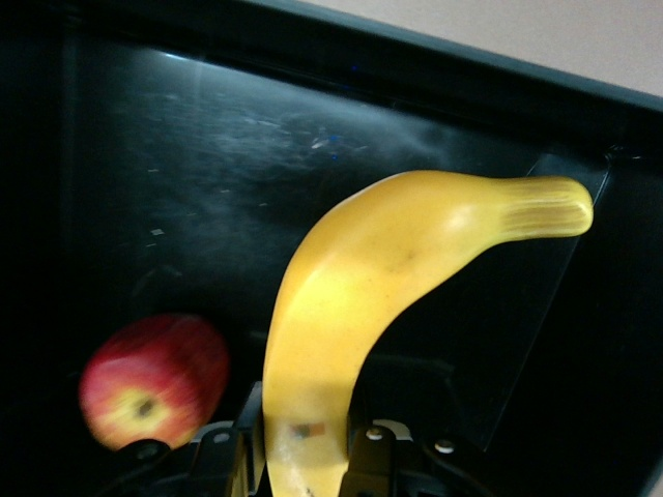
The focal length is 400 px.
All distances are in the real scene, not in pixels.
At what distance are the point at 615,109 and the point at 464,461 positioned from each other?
0.390 ft

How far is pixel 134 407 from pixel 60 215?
11.9cm

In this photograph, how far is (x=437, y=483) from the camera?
103mm

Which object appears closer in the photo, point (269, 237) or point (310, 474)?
point (310, 474)

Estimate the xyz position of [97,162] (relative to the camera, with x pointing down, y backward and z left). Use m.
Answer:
(-0.051, -0.225, 0.134)

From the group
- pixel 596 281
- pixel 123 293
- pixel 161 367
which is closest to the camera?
pixel 161 367

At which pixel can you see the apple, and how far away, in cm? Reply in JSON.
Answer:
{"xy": [155, 379], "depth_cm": 19.9}

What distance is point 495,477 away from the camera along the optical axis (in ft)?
0.31

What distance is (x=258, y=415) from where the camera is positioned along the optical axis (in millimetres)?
135

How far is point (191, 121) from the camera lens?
0.715 feet

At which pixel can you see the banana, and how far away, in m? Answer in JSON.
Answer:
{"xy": [352, 312], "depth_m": 0.119}

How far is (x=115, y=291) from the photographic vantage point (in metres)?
0.25

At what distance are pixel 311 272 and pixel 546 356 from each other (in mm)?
200

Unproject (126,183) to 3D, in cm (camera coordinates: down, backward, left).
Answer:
(-4.0, -22.9, 11.9)

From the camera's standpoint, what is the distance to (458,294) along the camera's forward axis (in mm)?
249

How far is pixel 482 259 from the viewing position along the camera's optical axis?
0.24m

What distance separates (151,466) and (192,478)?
0.02m

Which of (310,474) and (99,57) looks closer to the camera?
(310,474)

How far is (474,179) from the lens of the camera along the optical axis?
0.12 meters
